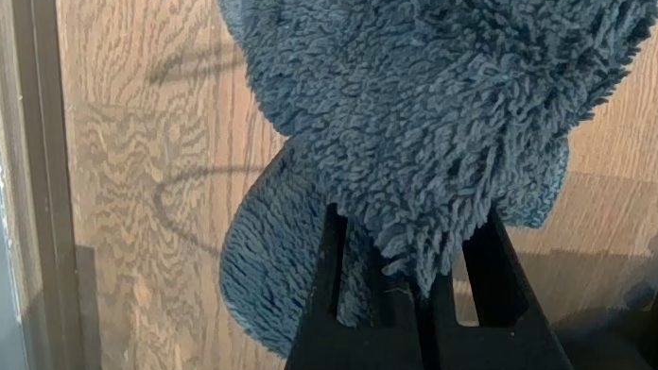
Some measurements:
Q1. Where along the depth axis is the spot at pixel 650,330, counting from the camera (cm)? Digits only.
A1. 58.1

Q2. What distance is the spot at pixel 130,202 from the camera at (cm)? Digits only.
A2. 56.2

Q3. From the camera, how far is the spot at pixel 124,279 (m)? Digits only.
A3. 0.606

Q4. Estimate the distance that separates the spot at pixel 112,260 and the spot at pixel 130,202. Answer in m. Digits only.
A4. 0.071

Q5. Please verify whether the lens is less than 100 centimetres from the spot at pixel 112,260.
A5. Yes.

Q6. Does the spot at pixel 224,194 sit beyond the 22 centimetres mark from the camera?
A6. Yes.

